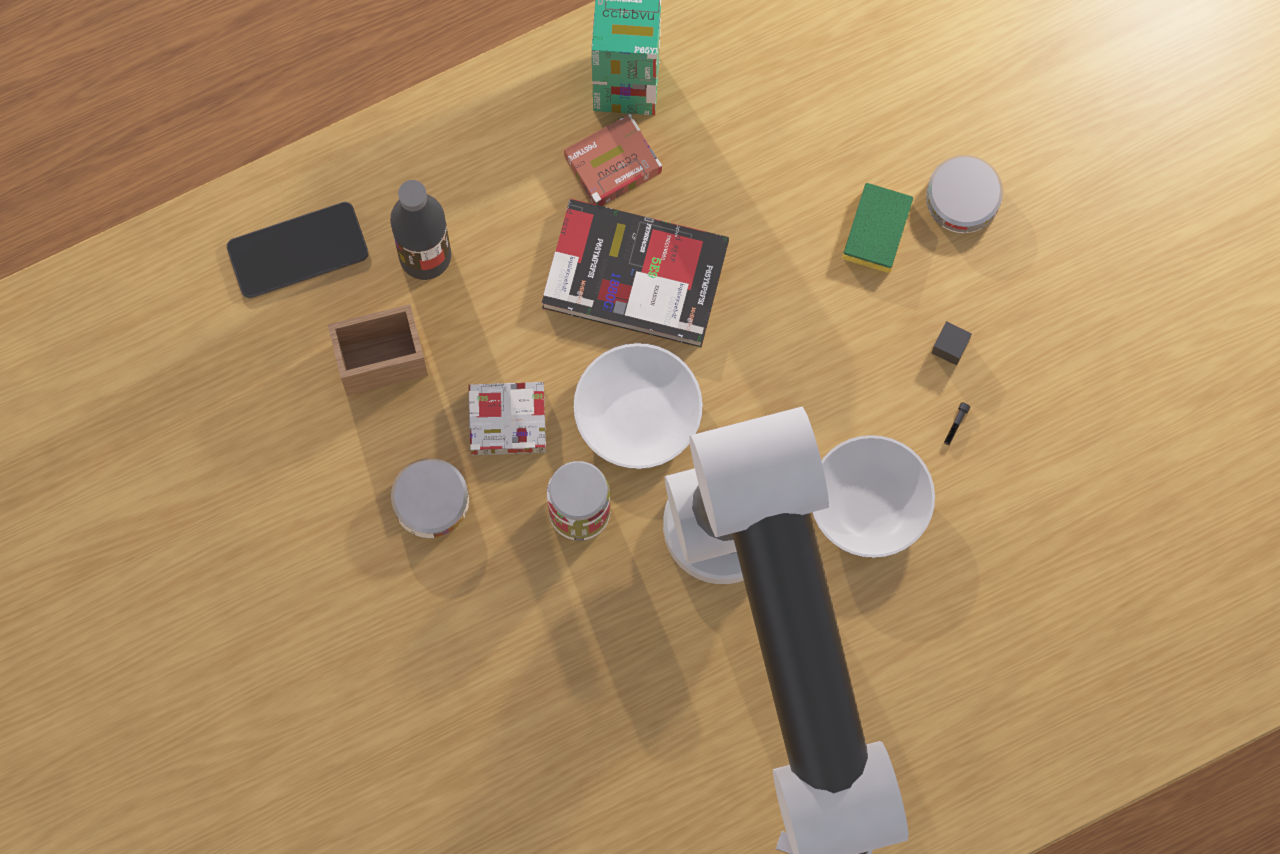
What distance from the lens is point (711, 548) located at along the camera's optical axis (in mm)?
3580

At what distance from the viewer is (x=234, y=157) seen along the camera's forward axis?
15.620 ft

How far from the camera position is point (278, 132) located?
4.770m

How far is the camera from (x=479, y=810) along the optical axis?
363.9 cm

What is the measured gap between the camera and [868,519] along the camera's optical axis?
3712 mm

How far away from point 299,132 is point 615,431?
47.65 inches

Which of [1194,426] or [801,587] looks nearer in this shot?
[801,587]

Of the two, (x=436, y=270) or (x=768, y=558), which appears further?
(x=436, y=270)

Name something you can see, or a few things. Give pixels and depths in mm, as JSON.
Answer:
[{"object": "bolt", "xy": [957, 422], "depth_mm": 3732}, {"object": "sponge", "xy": [877, 227], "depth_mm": 3768}]

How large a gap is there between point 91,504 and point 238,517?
0.165 metres

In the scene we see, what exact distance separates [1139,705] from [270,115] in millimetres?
1719

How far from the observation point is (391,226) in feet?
11.972

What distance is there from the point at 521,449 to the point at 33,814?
66.6cm

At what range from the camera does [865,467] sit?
3722 millimetres

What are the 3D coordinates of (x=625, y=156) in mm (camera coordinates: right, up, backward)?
(-16, 307, -3785)

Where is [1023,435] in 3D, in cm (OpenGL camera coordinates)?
(43.0, -1.0, -373.9)

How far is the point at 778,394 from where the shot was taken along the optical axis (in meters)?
3.749
